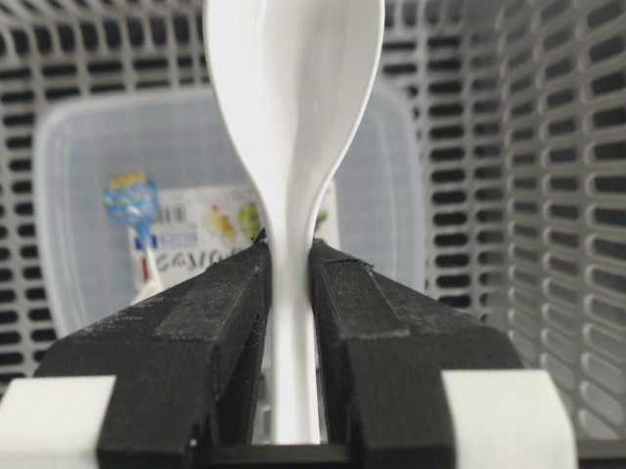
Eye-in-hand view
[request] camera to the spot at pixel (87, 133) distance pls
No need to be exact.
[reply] That's 0.33 metres.
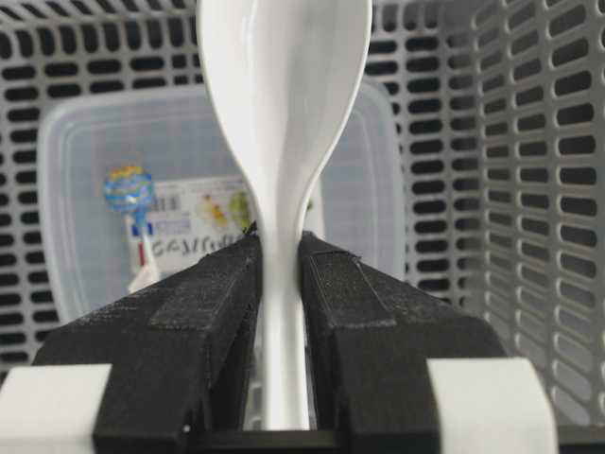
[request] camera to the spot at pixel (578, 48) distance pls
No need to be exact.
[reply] That's 0.33 metres.
